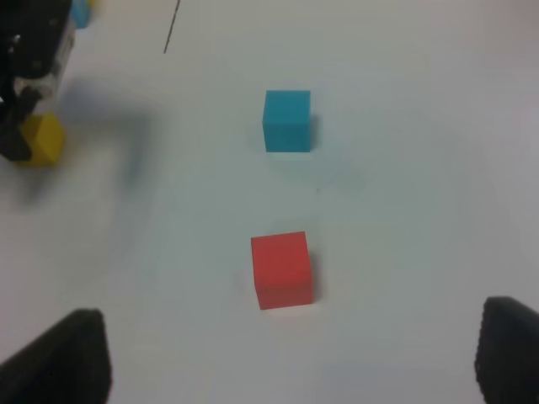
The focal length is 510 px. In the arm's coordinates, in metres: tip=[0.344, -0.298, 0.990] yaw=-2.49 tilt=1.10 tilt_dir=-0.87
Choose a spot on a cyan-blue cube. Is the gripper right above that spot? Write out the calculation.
Cyan-blue cube: pixel (286, 120)
Going straight down, the gripper lands: below the image
Gap right in the image ≈ 0.005 m
Gap up in the image ≈ 0.285 m
Image right, in the arm's axes = (cos(yaw), sin(yaw)) = (cos(-2.49), sin(-2.49)) = (-0.795, -0.606)
Image up, in the arm's axes = (-sin(yaw), cos(yaw)) = (0.606, -0.795)
Move = gap right × image right + gap up × image up = 0.005 × (-0.795, -0.606) + 0.285 × (0.606, -0.795) = (0.169, -0.230) m
Goal = tip + move = (0.344, -0.298) + (0.169, -0.230) = (0.513, -0.528) m
Length of the move = √(0.169² + (-0.230)²) = 0.285 m
Lined up (within 0.02 m)? 0.285 ≥ 0.02, so no
